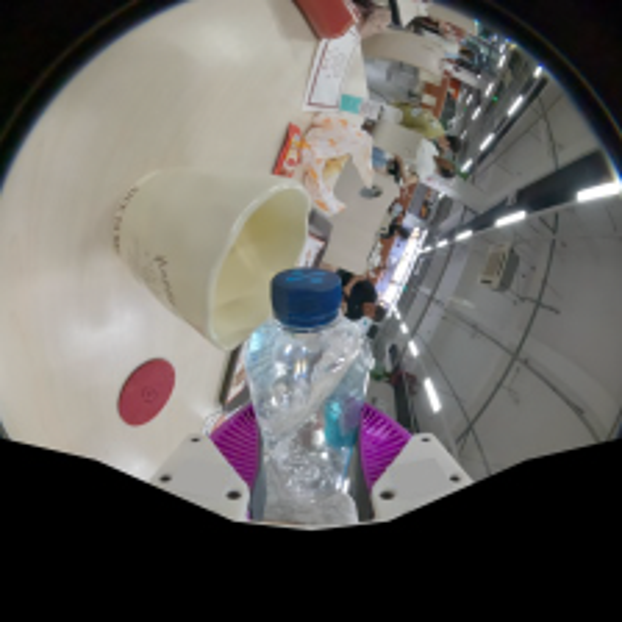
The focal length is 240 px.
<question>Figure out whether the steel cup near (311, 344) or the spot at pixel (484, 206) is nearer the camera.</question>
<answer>I don't see the steel cup anywhere in the frame.</answer>
